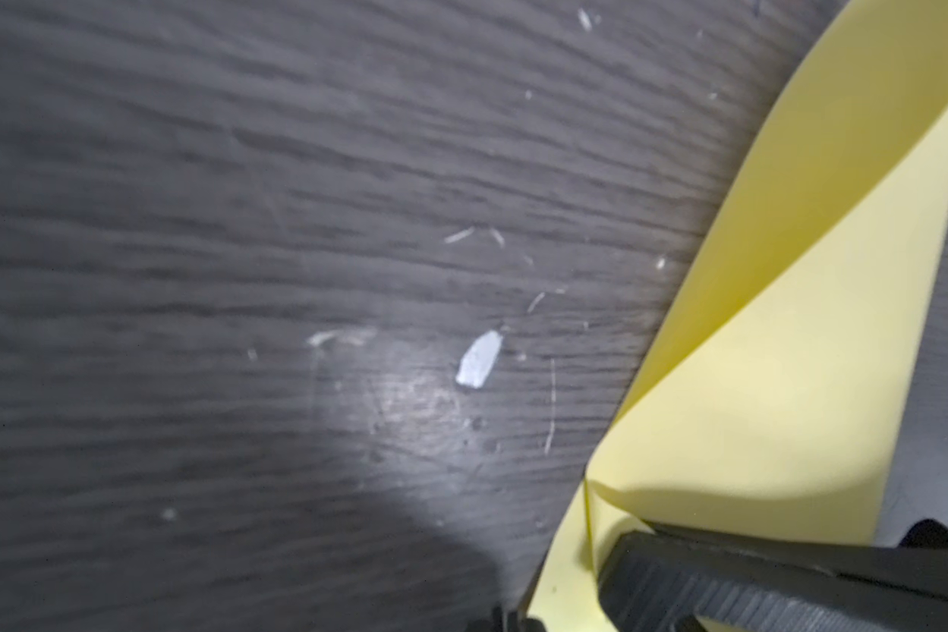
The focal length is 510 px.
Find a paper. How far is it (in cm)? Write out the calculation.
Location: (751, 435)
Endpoints: (697, 255), (912, 366)
Apparent span = √((912 − 697)² + (366 − 255)²) = 242 px
Real span ≈ 4.8 cm
Depth = focal length × real span ÷ apparent span = 510 × 4.8 ÷ 242 = 10.1 cm
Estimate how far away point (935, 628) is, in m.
0.078
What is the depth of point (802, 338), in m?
0.093
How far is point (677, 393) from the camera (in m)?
0.095
